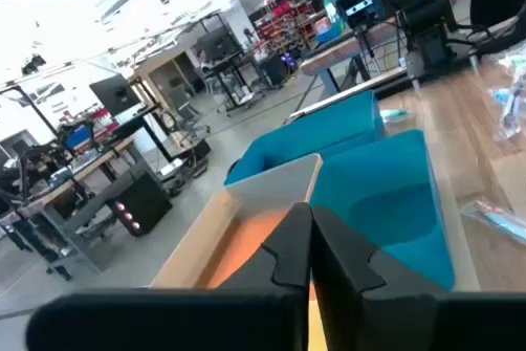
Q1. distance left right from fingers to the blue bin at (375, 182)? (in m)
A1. 0.103 m to the right.

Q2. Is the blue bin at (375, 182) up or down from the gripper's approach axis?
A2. Down.

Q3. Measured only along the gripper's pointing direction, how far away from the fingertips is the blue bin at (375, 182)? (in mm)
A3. Approx. 293 mm.

